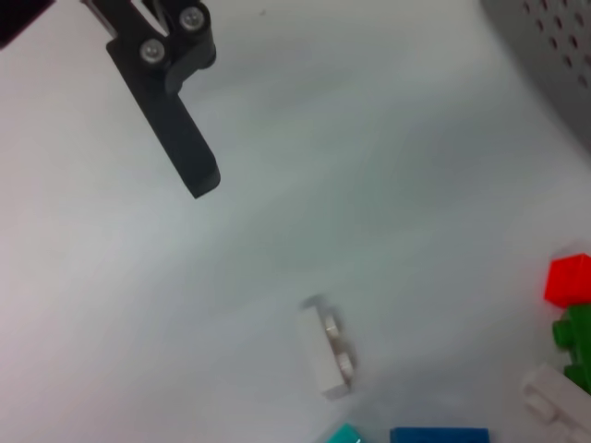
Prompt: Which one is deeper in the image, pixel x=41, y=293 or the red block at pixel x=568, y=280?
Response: pixel x=41, y=293

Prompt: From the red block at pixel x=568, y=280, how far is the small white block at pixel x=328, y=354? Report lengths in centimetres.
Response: 9.0 centimetres

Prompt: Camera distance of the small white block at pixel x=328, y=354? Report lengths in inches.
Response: 8.2 inches

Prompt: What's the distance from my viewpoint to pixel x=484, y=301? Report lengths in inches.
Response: 8.5 inches

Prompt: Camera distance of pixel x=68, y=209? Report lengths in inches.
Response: 11.1 inches

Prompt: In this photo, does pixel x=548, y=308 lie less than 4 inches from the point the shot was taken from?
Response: no

